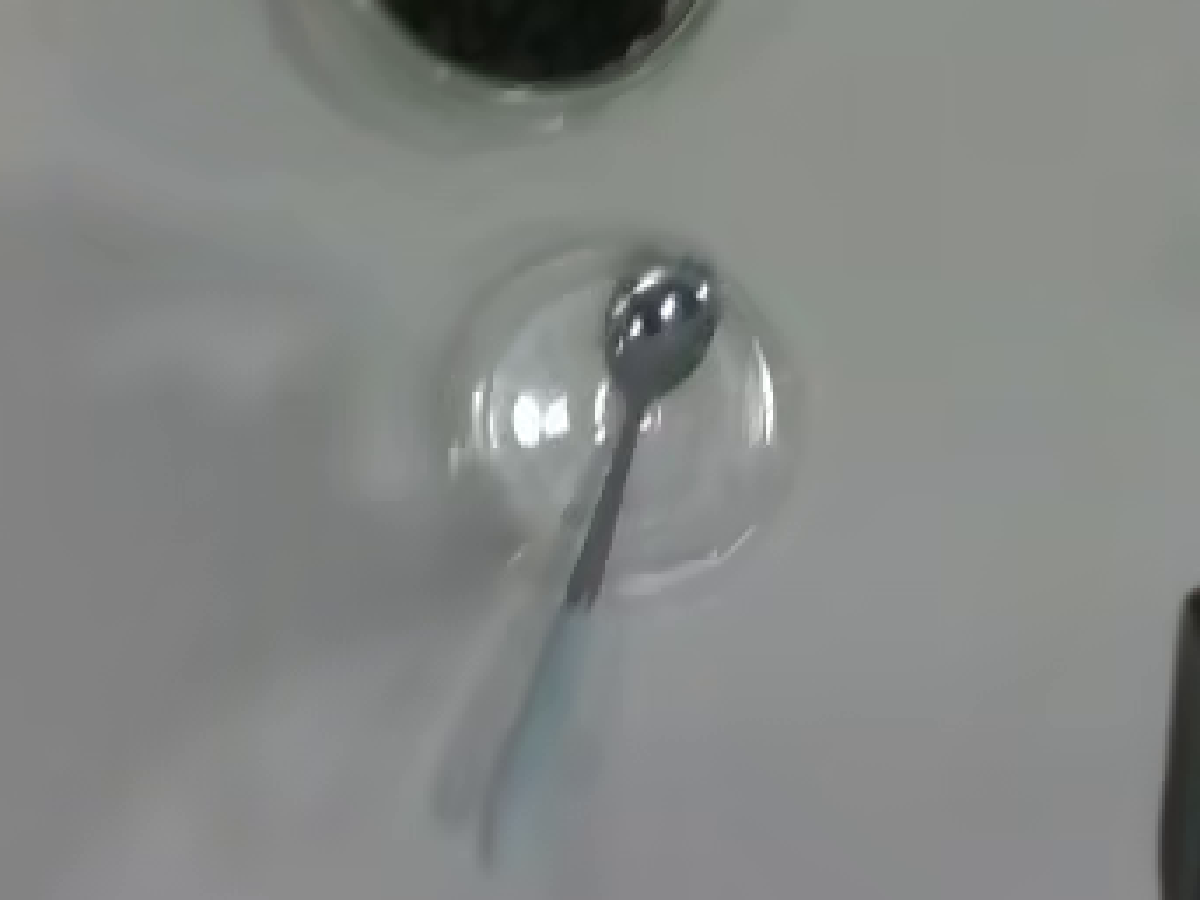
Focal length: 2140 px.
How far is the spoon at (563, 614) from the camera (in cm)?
51.9
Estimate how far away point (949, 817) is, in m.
0.548
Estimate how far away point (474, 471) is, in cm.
52.3
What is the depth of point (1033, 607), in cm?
55.6
